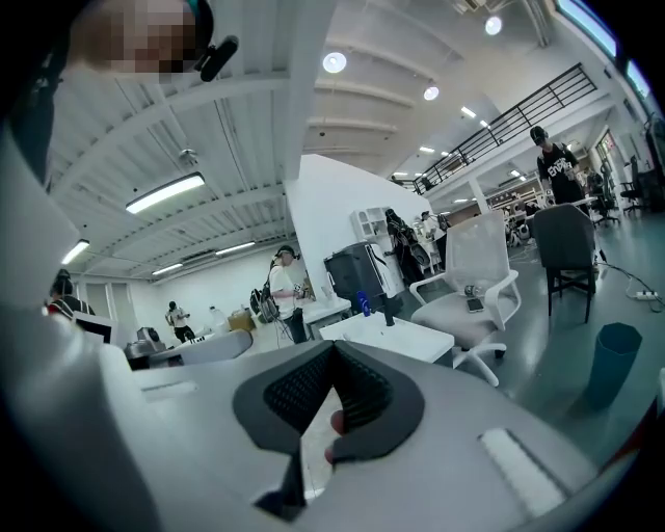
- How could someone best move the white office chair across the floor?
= Hold its backrest and roll it gently.
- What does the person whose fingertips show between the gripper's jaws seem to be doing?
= Holding or testing the gripper by hand
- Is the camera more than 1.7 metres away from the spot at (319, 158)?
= Yes
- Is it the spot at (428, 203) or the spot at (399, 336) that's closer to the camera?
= spot at (399, 336)
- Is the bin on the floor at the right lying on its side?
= No, the bin is standing upright.
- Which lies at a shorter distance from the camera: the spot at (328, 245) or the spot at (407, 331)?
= spot at (407, 331)
